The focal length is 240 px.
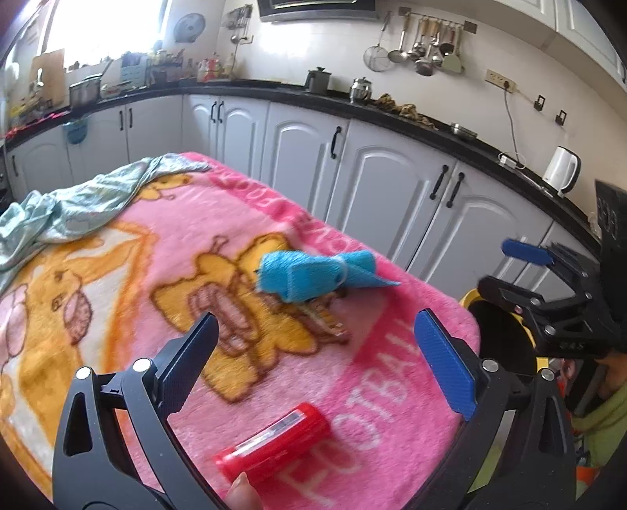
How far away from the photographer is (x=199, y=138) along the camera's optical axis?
1.28 m

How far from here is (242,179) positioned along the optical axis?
1.549 feet

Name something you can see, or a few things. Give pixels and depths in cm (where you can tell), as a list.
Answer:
- pink blanket (376,412): 17.9 cm
- pale green cloth (78,204)
- blue rolled cloth (314,275): 22.7 cm
- crumpled wrapper (325,318): 23.2 cm
- red cylinder (274,447): 12.4 cm
- yellow bin (468,300): 39.6 cm

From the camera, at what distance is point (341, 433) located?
16.1cm

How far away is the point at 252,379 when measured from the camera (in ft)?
0.62

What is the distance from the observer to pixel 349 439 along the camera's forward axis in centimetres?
15.6

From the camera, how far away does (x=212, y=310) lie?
0.24 meters

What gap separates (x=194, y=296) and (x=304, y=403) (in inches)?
6.47

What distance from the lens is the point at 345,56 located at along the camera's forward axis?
1.09 meters

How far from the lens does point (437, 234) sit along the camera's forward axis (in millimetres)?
759

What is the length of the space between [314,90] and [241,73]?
0.88 metres

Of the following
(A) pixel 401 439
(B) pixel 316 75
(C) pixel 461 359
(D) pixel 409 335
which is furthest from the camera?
(B) pixel 316 75

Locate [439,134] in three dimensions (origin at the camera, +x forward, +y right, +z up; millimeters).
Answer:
(599, 380, 347)

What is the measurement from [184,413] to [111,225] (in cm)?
32.9

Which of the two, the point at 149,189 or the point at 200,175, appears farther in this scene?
the point at 200,175

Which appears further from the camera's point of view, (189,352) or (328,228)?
(328,228)

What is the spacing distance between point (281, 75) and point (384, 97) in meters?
0.84

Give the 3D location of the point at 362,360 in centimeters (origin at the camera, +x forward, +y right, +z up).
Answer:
(22.4, 5.0, -11.3)
